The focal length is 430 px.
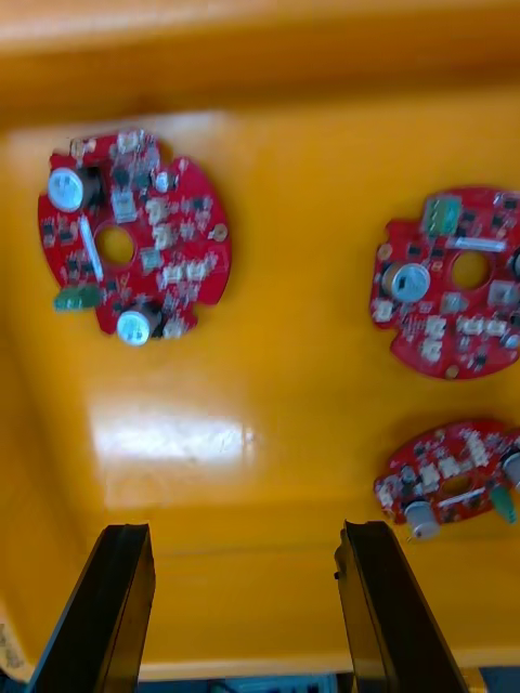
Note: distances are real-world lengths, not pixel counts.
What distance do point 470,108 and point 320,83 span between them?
0.213 feet

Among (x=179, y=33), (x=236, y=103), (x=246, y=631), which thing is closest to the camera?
(x=179, y=33)

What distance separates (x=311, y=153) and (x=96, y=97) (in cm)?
9.1

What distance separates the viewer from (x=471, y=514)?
26.2cm

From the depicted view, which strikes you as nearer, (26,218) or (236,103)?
(236,103)

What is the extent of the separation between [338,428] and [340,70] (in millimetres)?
175

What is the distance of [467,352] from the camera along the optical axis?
0.21 m

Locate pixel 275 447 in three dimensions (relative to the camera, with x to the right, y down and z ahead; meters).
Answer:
(0.015, 0.065, 0.247)

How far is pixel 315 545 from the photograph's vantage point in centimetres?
27.8

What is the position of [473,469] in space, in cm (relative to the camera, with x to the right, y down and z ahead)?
(12.9, 7.7, 24.2)

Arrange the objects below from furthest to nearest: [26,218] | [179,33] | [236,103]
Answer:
1. [26,218]
2. [236,103]
3. [179,33]

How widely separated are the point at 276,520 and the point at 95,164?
22.6cm

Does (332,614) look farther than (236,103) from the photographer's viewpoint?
Yes

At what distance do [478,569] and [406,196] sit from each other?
234 mm

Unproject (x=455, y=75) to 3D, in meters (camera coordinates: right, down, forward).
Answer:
(0.084, -0.107, 0.172)

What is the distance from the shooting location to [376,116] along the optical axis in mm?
179

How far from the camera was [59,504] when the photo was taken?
0.26 m

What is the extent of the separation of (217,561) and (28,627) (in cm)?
11.2

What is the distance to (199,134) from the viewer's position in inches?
7.16

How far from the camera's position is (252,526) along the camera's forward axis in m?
0.27

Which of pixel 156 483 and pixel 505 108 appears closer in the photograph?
pixel 505 108

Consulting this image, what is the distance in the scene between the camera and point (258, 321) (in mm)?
216

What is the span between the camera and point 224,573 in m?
0.27
